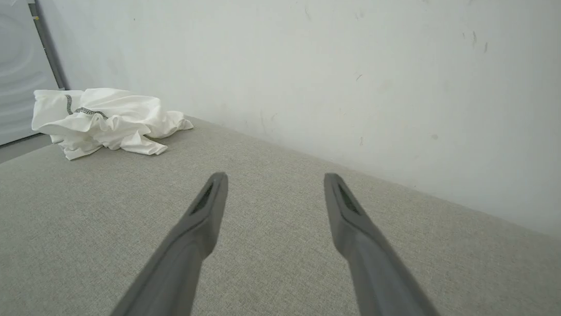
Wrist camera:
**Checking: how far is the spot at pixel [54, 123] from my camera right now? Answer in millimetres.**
368 millimetres

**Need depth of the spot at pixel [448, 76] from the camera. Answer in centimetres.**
38.7 centimetres

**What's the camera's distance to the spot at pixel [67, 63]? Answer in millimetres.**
1292 millimetres

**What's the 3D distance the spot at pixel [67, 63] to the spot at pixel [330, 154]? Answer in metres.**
1.535 metres

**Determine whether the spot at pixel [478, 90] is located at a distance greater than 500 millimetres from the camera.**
no

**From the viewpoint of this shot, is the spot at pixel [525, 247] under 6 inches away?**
no

